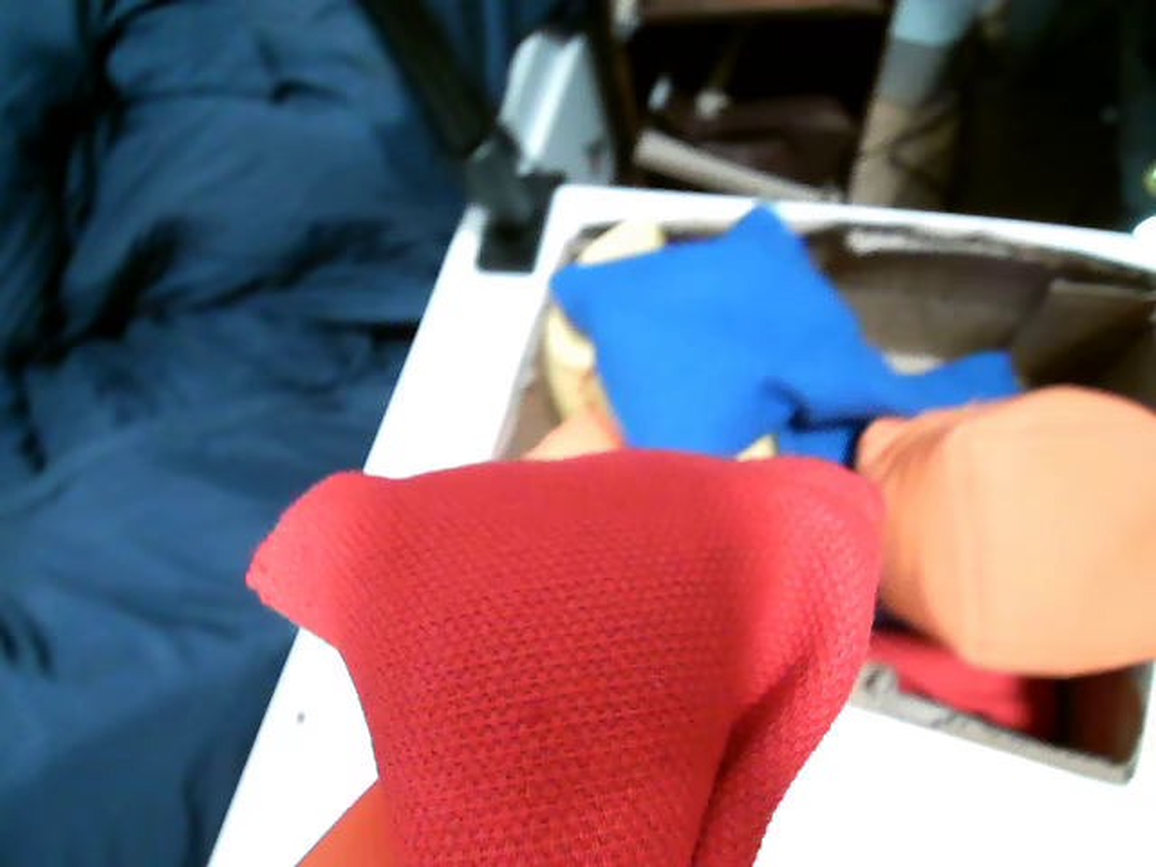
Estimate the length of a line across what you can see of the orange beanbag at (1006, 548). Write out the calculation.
Actual span: about 6.3 cm
Edges: (1006, 401), (1006, 671)
Apparent span = 671 - 401 = 270 px
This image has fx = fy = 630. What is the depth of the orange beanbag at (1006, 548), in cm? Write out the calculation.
Depth = focal length * actual span / apparent span = 630 * 6.3 / 270 = 14.7 cm
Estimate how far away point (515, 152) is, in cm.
29.4
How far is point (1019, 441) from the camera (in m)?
0.146
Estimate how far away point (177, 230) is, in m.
0.414
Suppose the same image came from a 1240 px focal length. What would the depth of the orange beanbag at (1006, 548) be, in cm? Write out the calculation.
Depth = focal length * actual span / apparent span = 1240 * 6.3 / 270 = 28.9 cm
